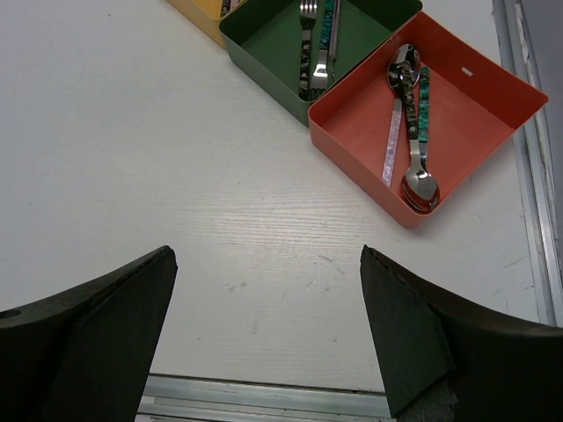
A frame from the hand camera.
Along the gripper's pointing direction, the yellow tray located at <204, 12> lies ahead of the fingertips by 16.8 in.
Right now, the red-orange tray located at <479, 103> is 16.7 in from the gripper tips.
